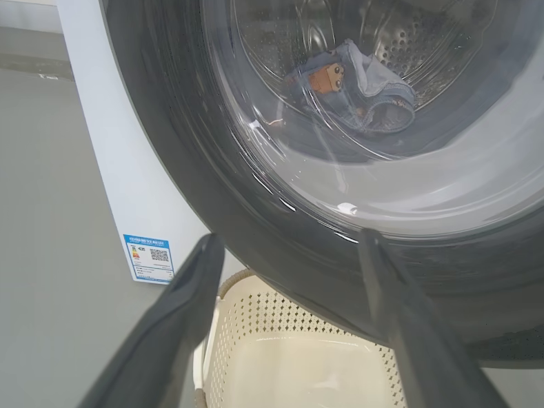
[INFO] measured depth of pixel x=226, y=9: 298 millimetres
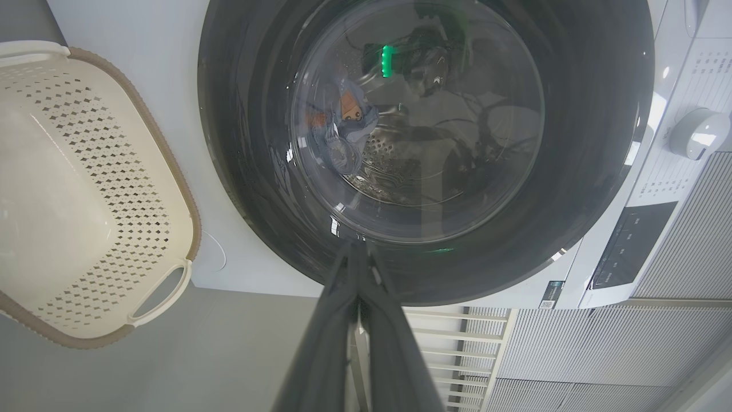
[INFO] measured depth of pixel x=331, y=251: 387 millimetres
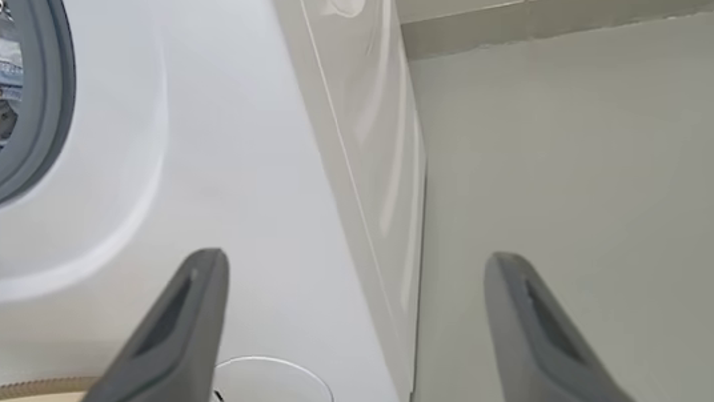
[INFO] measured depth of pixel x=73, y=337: 496 millimetres
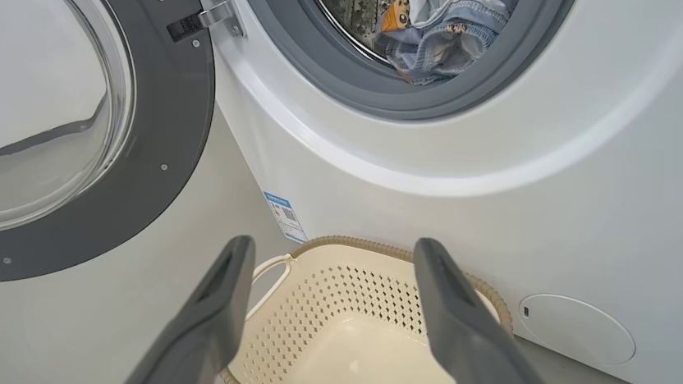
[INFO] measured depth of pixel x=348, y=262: 501 millimetres
